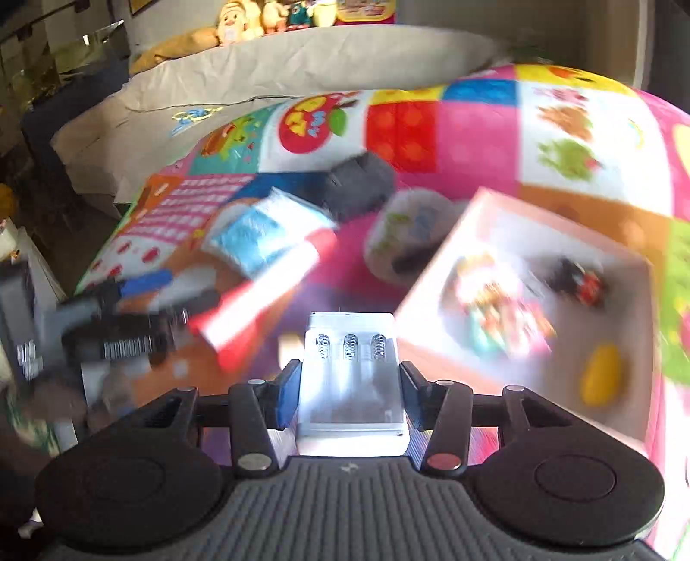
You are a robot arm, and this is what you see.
Question: Estimate the camera's range to the white battery charger near [352, 370].
Answer: 12.4 cm

Question: How far does the camera sit from the open pink box near [512, 228]?
Answer: 29.5 cm

Question: quick q: pixel [220, 110] under 200 cm from the cam?
Answer: Yes

Question: Report the depth value at pixel [491, 108].
Answer: 30.6 cm

Question: nearer the camera? pixel [172, 60] or pixel [354, 298]
Answer: Pixel [354, 298]

Question: What distance separates pixel [416, 168] from the camera?
Answer: 36.9 cm

Question: Which one is more distant from the lens: pixel [451, 279] or pixel [421, 423]?
Answer: Pixel [451, 279]

